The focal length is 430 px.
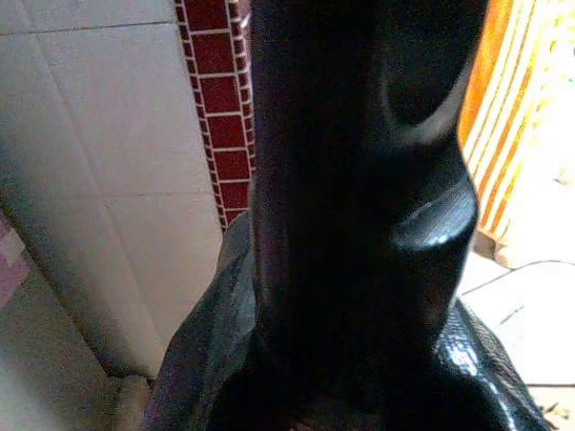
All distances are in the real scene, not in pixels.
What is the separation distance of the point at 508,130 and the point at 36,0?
3.280 feet

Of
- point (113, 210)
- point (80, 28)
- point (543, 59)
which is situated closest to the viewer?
point (80, 28)

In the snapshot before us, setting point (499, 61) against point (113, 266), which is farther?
point (499, 61)

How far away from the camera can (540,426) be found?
54 millimetres

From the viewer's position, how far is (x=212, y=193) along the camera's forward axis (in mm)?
636

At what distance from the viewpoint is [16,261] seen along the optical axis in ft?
1.951

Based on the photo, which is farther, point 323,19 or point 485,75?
point 485,75

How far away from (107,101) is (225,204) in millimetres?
210

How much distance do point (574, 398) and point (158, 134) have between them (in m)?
0.947

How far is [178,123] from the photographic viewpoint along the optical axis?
1.892 feet

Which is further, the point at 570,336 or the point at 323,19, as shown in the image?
the point at 570,336

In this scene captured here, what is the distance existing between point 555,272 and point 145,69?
3.655ft

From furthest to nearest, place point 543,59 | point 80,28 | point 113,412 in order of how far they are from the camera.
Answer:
point 543,59, point 113,412, point 80,28

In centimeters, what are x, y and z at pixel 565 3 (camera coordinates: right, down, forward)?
(62.6, -47.8, 96.5)

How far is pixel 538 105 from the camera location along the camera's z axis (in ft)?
3.458

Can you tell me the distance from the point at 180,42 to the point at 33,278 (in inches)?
15.84

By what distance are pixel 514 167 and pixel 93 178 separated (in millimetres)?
963

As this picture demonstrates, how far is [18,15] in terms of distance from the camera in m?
0.516

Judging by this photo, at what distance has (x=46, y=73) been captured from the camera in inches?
21.90

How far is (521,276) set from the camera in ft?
3.679

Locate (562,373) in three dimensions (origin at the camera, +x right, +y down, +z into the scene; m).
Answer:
(0.591, 0.340, 0.902)

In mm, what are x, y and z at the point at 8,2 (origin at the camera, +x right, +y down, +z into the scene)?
(-326, -249, 508)

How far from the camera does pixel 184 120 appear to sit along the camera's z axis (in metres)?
0.572
